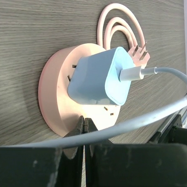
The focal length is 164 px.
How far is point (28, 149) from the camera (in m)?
0.03
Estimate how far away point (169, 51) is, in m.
0.43
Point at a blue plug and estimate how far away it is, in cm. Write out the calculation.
Pixel: (101, 76)
Opposite edges: (99, 104), (102, 52)
Size in the image = sqrt((102 - 99)^2 + (104 - 52)^2) = 52 px
Physical size: about 4.0 cm
Depth = focal length * physical size / size in the image = 164 * 4.0 / 52 = 12.6 cm
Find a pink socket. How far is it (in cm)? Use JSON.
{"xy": [57, 94], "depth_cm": 13.1}
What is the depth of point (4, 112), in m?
0.13
